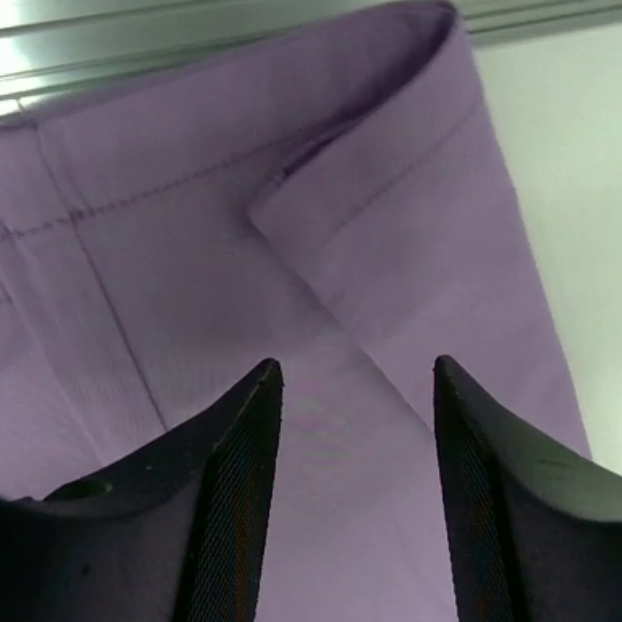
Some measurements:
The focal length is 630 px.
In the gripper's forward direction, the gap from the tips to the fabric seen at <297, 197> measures 3 cm.
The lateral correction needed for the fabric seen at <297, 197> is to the left.
